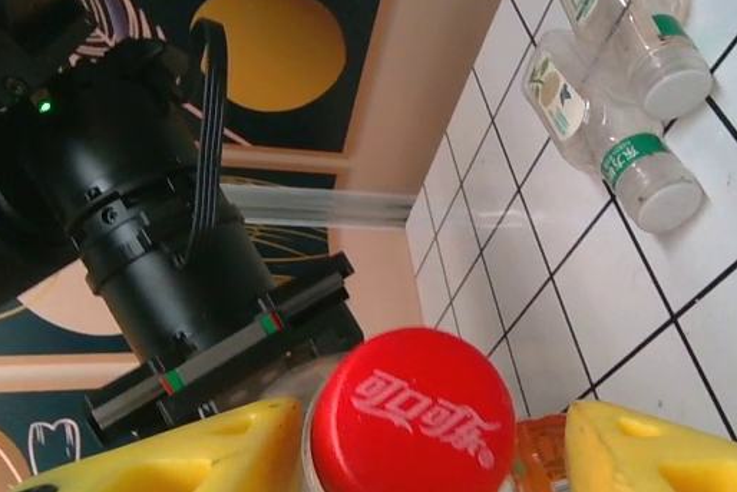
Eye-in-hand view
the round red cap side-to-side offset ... Left 0.3 cm.
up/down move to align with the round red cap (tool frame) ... Up 1.3 cm.
